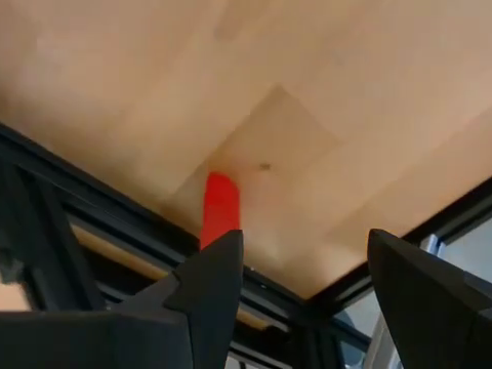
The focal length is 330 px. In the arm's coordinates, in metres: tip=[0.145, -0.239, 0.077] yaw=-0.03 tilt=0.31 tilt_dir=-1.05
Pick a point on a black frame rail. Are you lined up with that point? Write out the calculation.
Black frame rail: pixel (62, 220)
Going straight down, the gripper lands at: (261, 131)
Error right in the picture ≈ -0.104 m
Error up in the picture ≈ -0.027 m
Picture right, in the arm's axes = (cos(yaw), sin(yaw)) = (cos(-0.03), sin(-0.03)) = (1.000, -0.030)
Picture up, in the arm's axes = (-sin(yaw), cos(yaw)) = (0.030, 1.000)
Move = error right × picture right + error up × picture up = -0.104 × (1.000, -0.030) + (-0.027) × (0.030, 1.000) = (-0.105, -0.024) m
Target = tip + move = (0.145, -0.239) + (-0.105, -0.024) = (0.040, -0.263) m
Length of the move = √((-0.105)² + (-0.024)²) = 0.108 m
Lined up (within 0.02 m)? 0.108 ≥ 0.02, so no
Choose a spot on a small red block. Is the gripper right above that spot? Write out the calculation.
Small red block: pixel (221, 208)
Going straight down, the gripper lands at: (261, 131)
Error right in the picture ≈ -0.026 m
Error up in the picture ≈ -0.038 m
Picture right, in the arm's axes = (cos(yaw), sin(yaw)) = (cos(-0.03), sin(-0.03)) = (1.000, -0.030)
Picture up, in the arm's axes = (-sin(yaw), cos(yaw)) = (0.030, 1.000)
Move = error right × picture right + error up × picture up = -0.026 × (1.000, -0.030) + (-0.038) × (0.030, 1.000) = (-0.027, -0.037) m
Target = tip + move = (0.145, -0.239) + (-0.027, -0.037) = (0.118, -0.276) m
Length of the move = √((-0.027)² + (-0.037)²) = 0.046 m
Lined up (within 0.02 m)? 0.046 ≥ 0.02, so no
